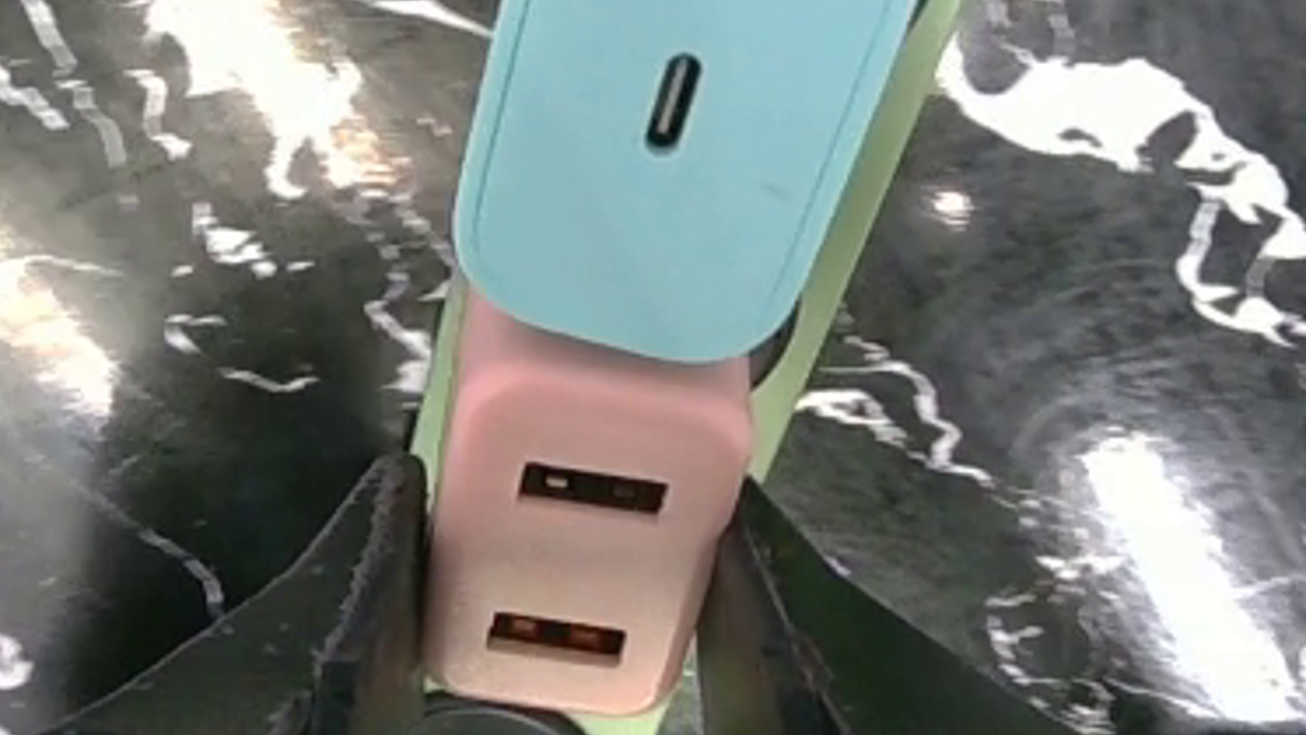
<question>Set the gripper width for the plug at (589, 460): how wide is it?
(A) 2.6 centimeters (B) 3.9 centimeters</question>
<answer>(A) 2.6 centimeters</answer>
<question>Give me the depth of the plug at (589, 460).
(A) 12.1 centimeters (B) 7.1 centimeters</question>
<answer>(A) 12.1 centimeters</answer>
